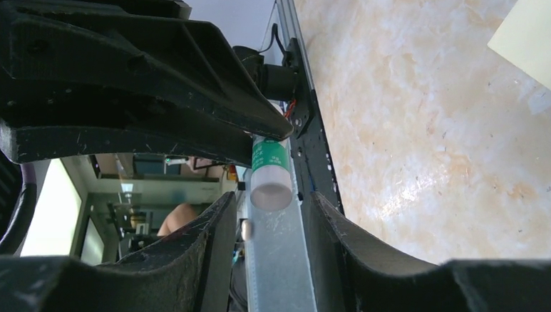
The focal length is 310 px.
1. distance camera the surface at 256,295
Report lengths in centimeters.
76.3 centimeters.
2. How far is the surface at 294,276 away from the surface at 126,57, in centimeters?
48.6 centimeters.
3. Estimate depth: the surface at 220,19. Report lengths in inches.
30.5 inches.
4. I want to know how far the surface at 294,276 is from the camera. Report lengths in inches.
20.9 inches.
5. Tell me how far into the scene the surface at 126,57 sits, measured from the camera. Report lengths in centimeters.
12.4 centimeters.
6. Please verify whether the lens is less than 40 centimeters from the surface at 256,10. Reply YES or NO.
NO.
